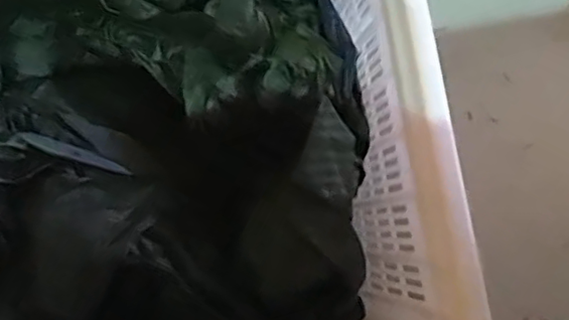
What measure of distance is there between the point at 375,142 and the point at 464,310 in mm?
217

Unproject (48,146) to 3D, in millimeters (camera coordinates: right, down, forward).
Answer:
(-266, -14, 652)

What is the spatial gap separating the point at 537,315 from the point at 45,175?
75.6 centimetres

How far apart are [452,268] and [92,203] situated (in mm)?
380

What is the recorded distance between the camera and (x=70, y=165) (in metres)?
0.674

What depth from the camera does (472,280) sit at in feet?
1.995

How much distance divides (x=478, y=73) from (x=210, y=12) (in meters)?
0.548

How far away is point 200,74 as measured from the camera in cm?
73.0

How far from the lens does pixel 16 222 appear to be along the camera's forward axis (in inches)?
25.66

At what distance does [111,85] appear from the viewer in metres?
0.893

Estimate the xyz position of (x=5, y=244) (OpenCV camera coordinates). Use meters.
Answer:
(-0.299, 0.091, 0.625)

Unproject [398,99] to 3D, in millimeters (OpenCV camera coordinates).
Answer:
(116, -65, 651)

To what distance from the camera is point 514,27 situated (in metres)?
1.031

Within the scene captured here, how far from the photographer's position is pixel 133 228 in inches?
26.07

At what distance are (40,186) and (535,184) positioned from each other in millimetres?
749

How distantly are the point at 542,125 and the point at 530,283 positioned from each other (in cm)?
24.4

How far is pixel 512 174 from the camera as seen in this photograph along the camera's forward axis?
1012mm

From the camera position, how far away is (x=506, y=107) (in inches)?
40.37
